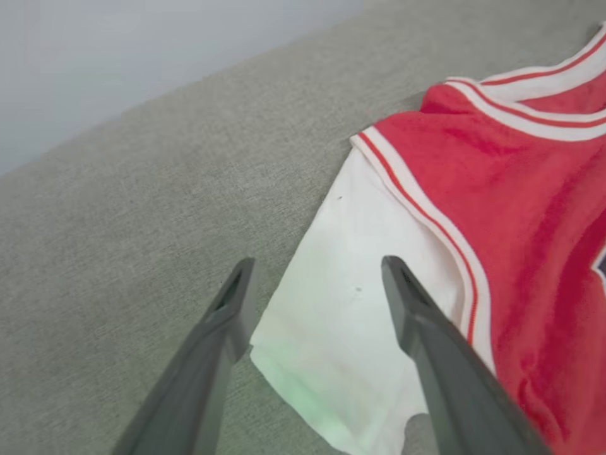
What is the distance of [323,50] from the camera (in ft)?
0.816

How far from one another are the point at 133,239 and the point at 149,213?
0.018 m

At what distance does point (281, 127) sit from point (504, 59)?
0.643 ft

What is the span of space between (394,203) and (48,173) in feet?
0.769

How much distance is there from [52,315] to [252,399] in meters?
0.124

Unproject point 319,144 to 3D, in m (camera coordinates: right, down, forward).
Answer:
(0.011, -0.058, 0.215)

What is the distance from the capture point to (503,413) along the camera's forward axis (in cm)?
5.3

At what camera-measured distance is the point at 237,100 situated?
0.765 feet

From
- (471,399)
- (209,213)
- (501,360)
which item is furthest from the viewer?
(209,213)

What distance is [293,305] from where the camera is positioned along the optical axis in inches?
6.98

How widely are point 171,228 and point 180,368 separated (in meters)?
0.144

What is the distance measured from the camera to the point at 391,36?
0.253 meters

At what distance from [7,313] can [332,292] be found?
0.621 ft

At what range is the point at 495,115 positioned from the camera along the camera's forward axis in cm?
19.8

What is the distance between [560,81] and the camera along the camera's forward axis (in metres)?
0.219

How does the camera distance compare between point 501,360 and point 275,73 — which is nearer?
point 501,360

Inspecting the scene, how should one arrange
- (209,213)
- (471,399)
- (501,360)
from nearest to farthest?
1. (471,399)
2. (501,360)
3. (209,213)

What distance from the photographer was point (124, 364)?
17.1 cm

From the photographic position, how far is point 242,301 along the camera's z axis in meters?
0.088

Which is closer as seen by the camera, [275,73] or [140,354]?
[140,354]

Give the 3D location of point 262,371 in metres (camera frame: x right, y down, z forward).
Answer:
(-0.021, 0.076, 0.167)

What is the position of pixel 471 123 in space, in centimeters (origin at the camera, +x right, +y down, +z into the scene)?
(11.1, -6.9, 19.7)

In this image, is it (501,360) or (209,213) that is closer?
(501,360)
